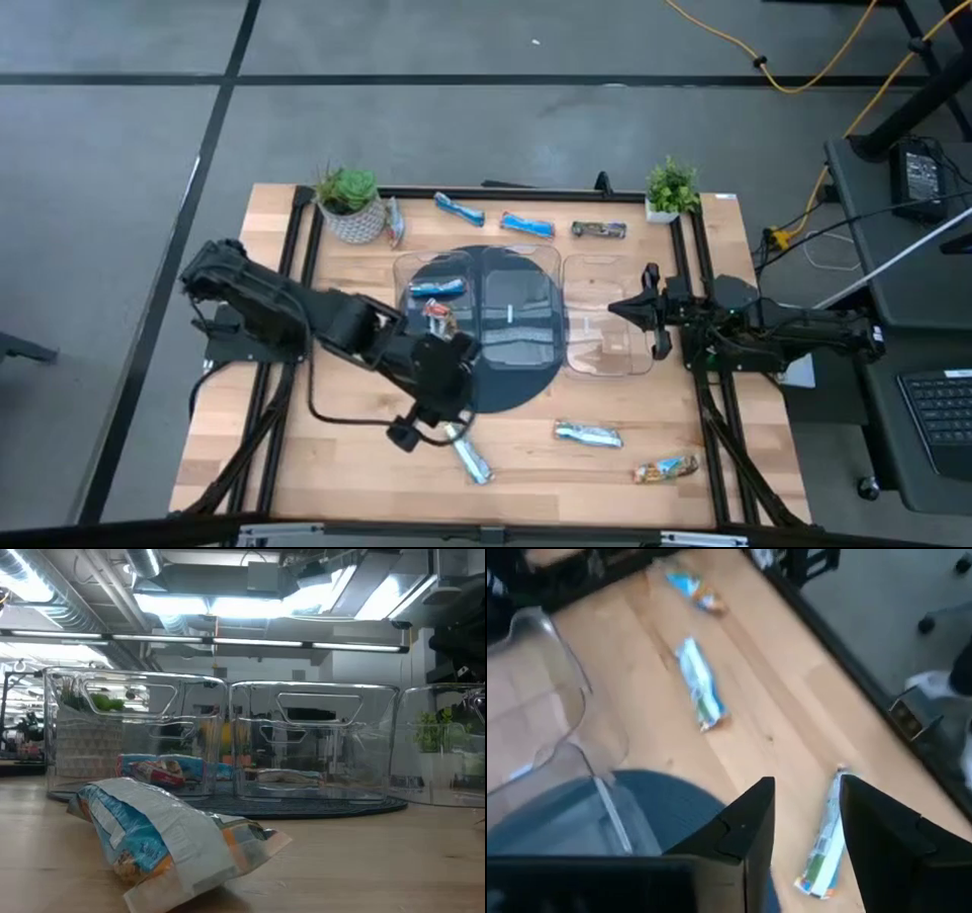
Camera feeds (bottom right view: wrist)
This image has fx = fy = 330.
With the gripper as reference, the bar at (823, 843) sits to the right.
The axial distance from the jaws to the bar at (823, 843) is 18 centimeters.
